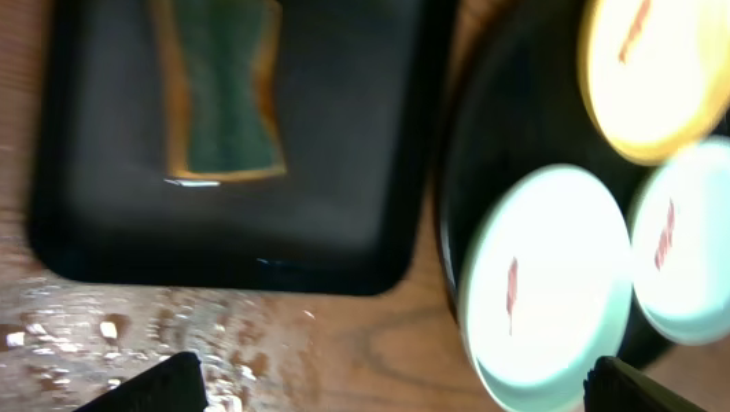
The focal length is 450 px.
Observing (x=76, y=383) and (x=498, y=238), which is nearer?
(x=76, y=383)

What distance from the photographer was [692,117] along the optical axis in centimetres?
37.0

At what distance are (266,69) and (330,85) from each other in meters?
0.047

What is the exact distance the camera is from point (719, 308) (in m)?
0.430

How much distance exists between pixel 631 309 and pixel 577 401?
0.361ft

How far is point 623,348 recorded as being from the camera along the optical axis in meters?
0.402

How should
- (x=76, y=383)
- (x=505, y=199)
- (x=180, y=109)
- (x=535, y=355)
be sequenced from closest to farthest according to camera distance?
1. (x=180, y=109)
2. (x=76, y=383)
3. (x=505, y=199)
4. (x=535, y=355)

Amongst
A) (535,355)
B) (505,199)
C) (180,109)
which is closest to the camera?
(180,109)

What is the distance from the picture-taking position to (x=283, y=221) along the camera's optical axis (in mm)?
271

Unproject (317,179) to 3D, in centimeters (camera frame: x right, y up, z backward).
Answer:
(-2.8, 1.6, -27.5)

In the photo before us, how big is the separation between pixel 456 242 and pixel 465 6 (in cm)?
16.0

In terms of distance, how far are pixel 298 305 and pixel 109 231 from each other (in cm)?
11.3

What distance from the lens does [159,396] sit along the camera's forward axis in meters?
0.080

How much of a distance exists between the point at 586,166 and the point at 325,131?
0.222m

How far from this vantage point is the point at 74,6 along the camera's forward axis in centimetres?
21.9

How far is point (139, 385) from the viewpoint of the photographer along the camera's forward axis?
77 mm

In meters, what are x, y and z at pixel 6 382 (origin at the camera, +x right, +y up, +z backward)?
(-0.180, -0.089, -0.232)

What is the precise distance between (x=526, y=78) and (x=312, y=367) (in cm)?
25.2

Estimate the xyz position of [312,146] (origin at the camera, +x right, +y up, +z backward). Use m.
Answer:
(-0.031, 0.035, -0.271)

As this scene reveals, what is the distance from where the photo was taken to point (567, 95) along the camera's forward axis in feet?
1.103

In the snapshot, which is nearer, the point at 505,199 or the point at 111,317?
the point at 111,317

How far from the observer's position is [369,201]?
0.948 ft

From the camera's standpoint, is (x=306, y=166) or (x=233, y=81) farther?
(x=306, y=166)
